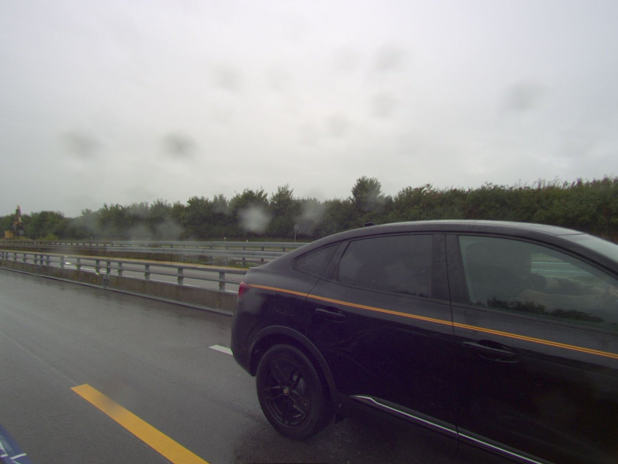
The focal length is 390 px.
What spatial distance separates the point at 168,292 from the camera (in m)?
8.48

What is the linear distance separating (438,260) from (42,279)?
15561 millimetres

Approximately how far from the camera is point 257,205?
5549 cm

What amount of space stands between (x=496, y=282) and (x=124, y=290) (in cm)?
926

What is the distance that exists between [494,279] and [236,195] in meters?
56.6

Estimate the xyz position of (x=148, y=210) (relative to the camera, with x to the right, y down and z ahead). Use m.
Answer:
(-32.02, -4.25, 75.31)

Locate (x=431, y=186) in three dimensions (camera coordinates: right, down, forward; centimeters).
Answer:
(1265, -455, 4053)

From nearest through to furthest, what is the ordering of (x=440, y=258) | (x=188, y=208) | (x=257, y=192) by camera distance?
1. (x=440, y=258)
2. (x=257, y=192)
3. (x=188, y=208)

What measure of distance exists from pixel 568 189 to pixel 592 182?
4.17 meters

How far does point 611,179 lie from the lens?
119ft

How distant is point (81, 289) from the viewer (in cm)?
1117

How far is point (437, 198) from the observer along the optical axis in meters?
40.8

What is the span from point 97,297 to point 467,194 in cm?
3756

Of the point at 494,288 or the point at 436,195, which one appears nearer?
the point at 494,288

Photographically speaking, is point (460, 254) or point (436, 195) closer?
point (460, 254)

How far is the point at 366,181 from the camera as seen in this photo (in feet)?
152

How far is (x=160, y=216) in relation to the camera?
6977cm

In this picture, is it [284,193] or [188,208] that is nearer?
[284,193]

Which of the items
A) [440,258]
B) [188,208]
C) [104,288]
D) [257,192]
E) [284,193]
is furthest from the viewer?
[188,208]

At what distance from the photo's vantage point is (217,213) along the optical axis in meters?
60.2

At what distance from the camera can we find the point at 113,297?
1018 centimetres

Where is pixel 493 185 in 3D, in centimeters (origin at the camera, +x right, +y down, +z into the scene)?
(1724, -428, 3693)

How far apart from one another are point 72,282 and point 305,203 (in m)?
40.7
